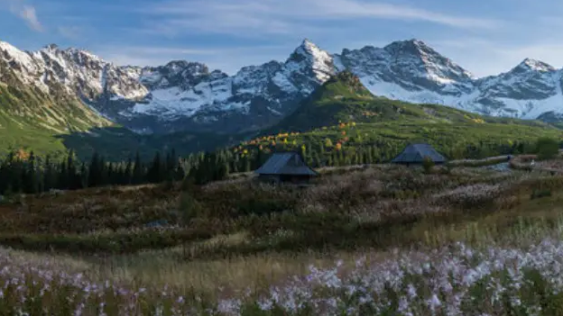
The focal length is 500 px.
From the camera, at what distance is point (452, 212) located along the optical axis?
23449 mm

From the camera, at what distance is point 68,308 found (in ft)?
21.0

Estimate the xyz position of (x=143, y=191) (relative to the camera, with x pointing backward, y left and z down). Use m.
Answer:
(-64.21, 18.08, 4.42)

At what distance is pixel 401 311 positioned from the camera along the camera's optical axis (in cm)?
521

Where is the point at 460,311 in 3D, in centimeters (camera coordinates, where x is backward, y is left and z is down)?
(-499, -164, 143)

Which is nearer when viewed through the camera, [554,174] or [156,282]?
[156,282]

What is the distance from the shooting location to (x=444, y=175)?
54.0m

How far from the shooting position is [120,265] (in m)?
16.8

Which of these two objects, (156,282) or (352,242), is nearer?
(156,282)

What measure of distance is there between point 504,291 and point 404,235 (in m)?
12.6

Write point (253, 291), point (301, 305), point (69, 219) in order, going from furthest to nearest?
1. point (69, 219)
2. point (253, 291)
3. point (301, 305)

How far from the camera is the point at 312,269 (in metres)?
6.97

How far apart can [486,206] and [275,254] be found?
43.4 feet

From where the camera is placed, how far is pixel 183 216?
127ft

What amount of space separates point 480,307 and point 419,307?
56cm

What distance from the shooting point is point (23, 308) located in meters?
5.99

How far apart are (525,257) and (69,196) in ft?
206

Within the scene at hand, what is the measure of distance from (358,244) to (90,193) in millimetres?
56555

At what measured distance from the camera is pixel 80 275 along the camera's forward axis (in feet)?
28.7

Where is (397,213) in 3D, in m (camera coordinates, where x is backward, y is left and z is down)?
(-24.41, -5.29, 2.59)

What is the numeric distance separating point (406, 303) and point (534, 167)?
55.4 meters

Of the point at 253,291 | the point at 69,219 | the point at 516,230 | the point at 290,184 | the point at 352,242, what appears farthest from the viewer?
the point at 290,184

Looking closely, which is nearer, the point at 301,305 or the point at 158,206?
the point at 301,305
